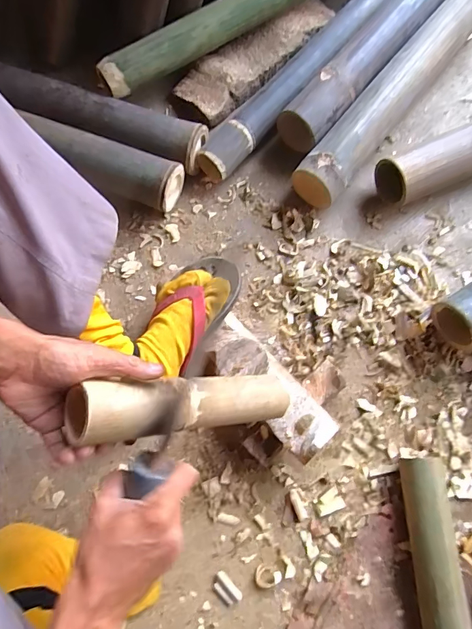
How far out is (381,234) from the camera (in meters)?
0.638

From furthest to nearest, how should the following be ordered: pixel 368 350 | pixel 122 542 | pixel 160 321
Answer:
pixel 368 350 > pixel 160 321 > pixel 122 542

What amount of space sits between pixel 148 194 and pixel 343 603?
60.8 cm

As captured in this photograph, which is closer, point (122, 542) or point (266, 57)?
point (122, 542)

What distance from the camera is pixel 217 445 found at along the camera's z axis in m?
0.568

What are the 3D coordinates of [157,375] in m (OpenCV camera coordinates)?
(-0.068, 0.052, 0.355)

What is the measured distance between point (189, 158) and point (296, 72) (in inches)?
9.07

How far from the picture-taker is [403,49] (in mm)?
630

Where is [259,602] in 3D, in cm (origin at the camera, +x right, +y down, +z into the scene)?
(2.9, 36.0, 52.3)

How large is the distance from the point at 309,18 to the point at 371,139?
0.279 meters

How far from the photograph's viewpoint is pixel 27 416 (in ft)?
1.094

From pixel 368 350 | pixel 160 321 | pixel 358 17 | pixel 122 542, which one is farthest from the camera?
pixel 358 17

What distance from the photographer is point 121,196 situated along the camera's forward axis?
0.645 metres

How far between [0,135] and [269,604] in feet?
1.934

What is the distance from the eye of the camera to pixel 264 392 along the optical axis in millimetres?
449

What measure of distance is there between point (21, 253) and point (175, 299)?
0.213 meters

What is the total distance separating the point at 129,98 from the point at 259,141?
23.1 centimetres

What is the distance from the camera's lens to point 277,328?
611 millimetres

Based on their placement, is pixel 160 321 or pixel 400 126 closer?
pixel 160 321

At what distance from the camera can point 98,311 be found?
440 mm

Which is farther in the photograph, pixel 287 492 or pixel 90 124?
pixel 90 124

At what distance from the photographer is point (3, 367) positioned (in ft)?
1.019

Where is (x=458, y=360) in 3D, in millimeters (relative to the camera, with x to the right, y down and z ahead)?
(321, 64, 585)
